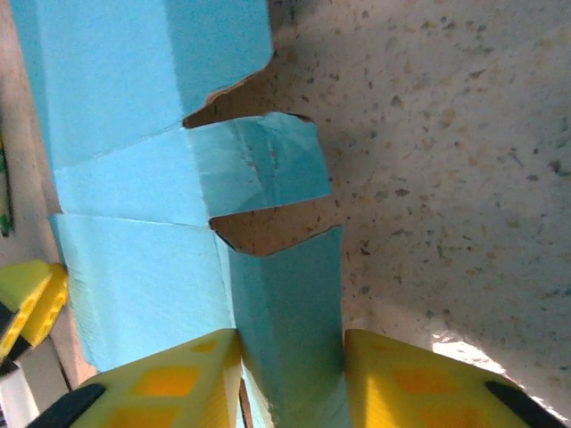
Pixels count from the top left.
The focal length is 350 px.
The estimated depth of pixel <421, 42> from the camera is three inches.
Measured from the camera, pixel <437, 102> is three inches away.
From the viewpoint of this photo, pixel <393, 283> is four inches away.
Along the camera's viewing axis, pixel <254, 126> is four inches out.
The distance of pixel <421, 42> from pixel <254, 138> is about two inches.
